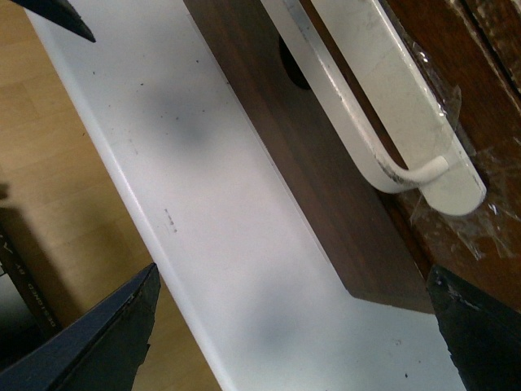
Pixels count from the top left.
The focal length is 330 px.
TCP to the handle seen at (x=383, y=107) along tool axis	3.0 in
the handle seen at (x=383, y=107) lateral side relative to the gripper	right
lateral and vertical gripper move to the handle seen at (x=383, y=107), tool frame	right: 1.9 in, up: 1.3 in
